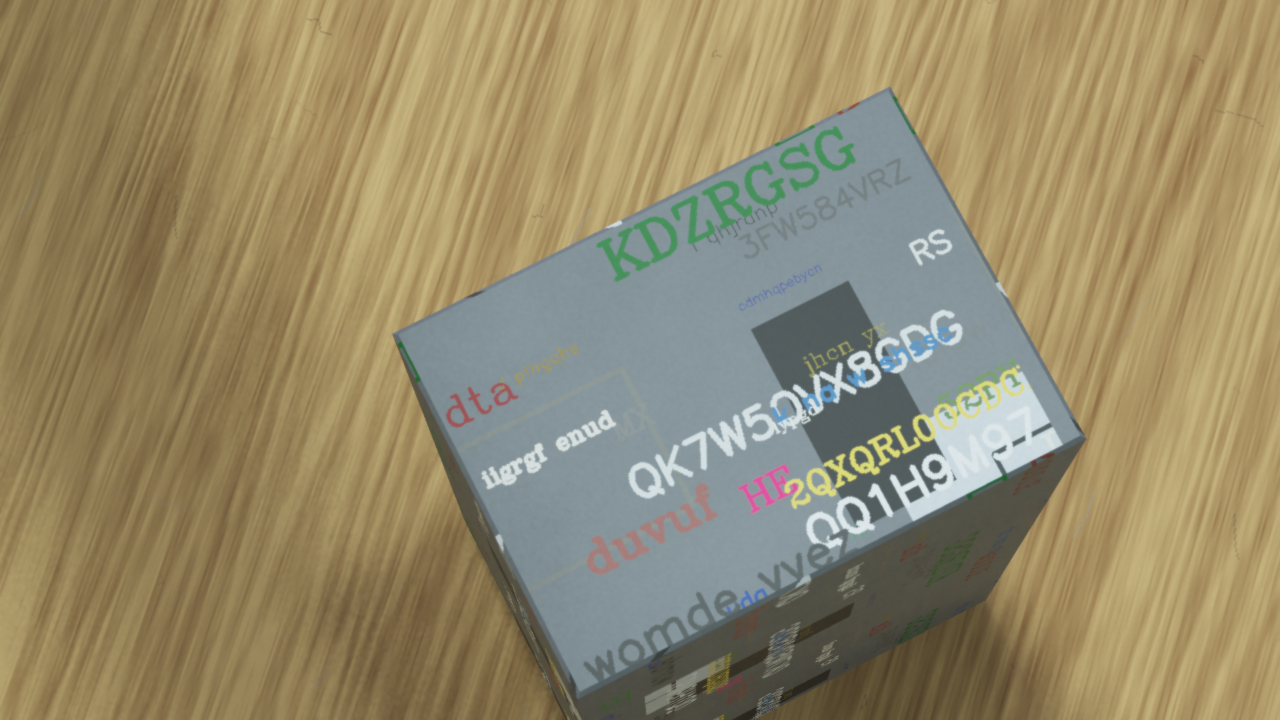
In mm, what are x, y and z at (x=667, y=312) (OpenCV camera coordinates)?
(4, -8, 500)

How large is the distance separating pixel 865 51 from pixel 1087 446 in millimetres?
100

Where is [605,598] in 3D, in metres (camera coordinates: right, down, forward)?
(-0.005, 0.037, 0.490)

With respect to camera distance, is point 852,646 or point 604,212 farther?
point 604,212

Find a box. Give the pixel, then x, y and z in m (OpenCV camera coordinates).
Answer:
(746, 428), at (0.017, 0.011, 0.496)

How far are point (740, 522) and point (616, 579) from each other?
0.022 metres

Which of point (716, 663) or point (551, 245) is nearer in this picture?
point (716, 663)

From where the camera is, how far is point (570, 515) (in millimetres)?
493

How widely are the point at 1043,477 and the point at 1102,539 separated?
154 mm

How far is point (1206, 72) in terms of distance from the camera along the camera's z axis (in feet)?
2.255

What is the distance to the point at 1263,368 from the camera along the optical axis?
0.672 meters

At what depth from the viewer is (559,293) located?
0.501 metres

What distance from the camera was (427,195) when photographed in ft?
2.242

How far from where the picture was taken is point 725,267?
50.2 cm

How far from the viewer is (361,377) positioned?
67.4cm

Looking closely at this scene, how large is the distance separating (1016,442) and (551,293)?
0.078 meters

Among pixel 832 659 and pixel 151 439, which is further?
pixel 151 439

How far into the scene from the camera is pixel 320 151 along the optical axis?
0.686 meters
